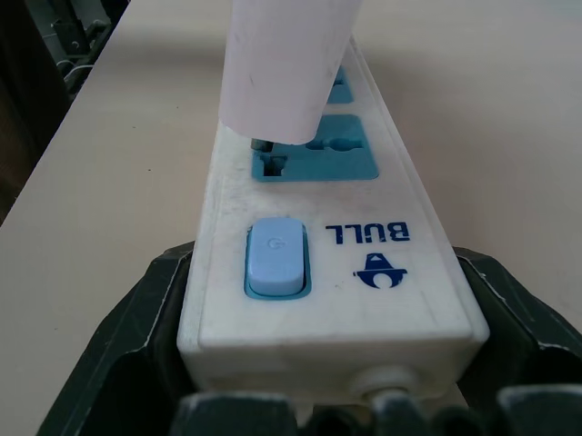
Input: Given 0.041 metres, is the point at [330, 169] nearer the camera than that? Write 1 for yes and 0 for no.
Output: 0
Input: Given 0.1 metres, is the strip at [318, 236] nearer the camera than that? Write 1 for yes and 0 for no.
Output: 1
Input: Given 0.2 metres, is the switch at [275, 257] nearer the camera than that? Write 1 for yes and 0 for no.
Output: 1
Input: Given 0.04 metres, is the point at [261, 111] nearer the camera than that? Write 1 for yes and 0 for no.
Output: 0
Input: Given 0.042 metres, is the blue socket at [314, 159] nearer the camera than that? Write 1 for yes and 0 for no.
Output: 0
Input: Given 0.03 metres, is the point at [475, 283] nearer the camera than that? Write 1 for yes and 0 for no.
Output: 0
